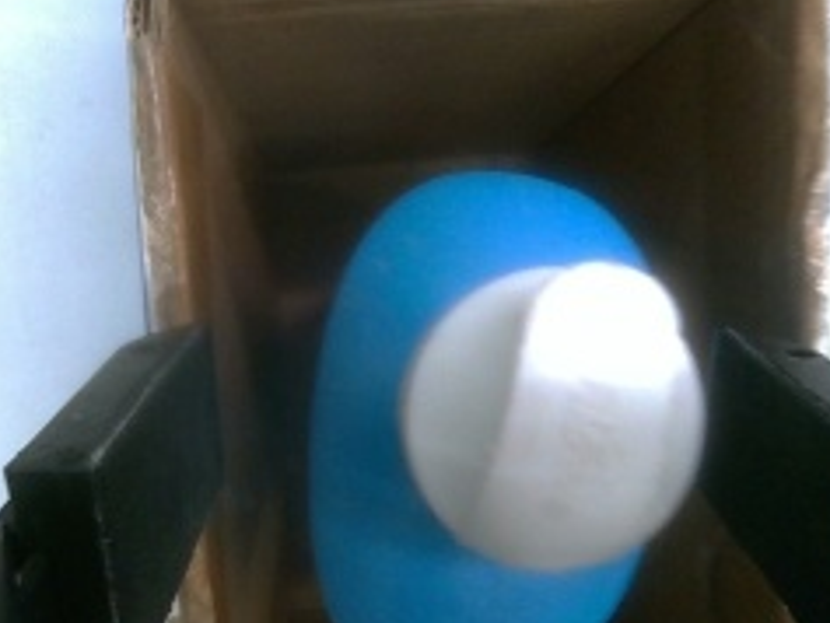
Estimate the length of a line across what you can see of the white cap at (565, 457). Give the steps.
Actual size: about 3.3 cm
Opposite edges: (505, 277), (600, 562)
Apparent size = sqrt((600 - 505)^2 + (562 - 277)^2) = 300 px
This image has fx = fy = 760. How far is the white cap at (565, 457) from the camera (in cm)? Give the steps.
Depth = focal length * actual size / apparent size = 760 * 3.3 / 300 = 8.4 cm
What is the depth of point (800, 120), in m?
0.113
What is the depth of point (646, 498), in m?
0.078
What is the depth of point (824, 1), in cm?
11.1
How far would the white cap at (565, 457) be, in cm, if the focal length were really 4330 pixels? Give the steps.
Depth = focal length * actual size / apparent size = 4330 * 3.3 / 300 = 47.6 cm
